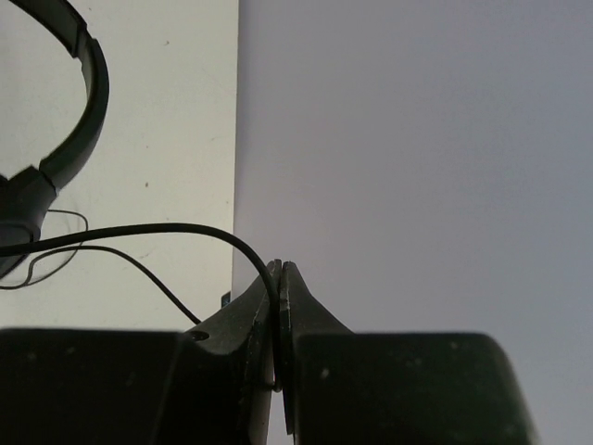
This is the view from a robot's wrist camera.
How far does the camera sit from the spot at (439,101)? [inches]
about 21.1 inches
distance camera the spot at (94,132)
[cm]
about 15.9 centimeters
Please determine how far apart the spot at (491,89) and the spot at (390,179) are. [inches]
about 7.5 inches
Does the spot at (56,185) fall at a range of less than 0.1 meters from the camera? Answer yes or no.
no
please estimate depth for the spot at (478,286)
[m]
about 0.575 meters
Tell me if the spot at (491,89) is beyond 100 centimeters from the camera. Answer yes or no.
no
